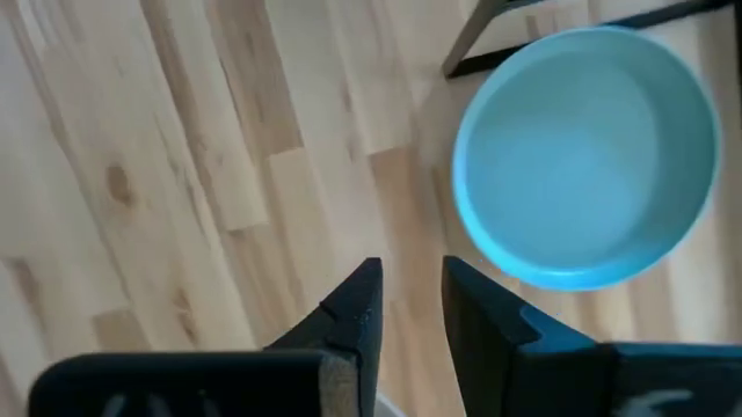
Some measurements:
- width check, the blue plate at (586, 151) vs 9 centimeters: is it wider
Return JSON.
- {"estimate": true}
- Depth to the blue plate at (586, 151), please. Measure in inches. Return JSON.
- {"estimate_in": 11.1}
